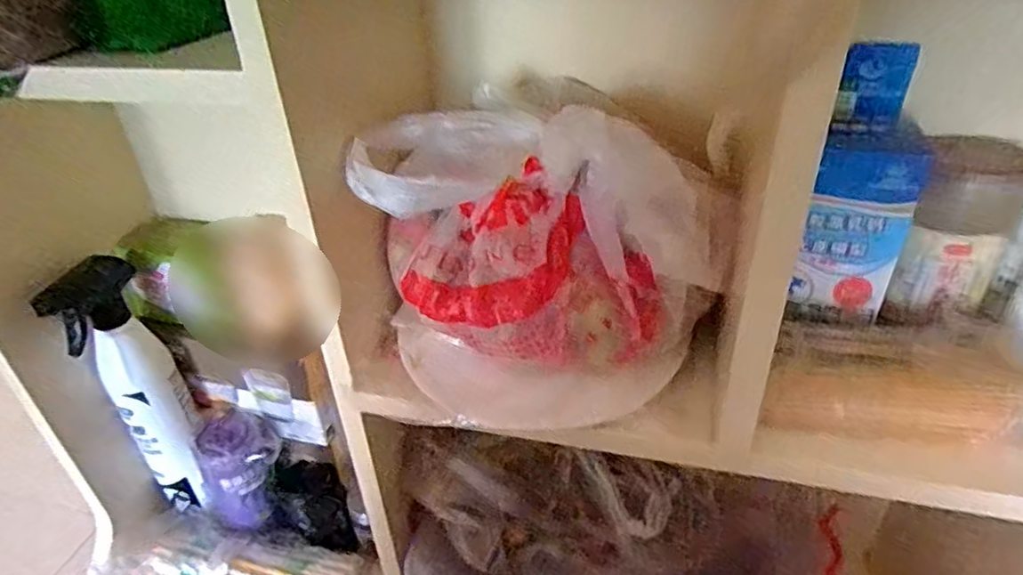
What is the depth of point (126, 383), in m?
0.551
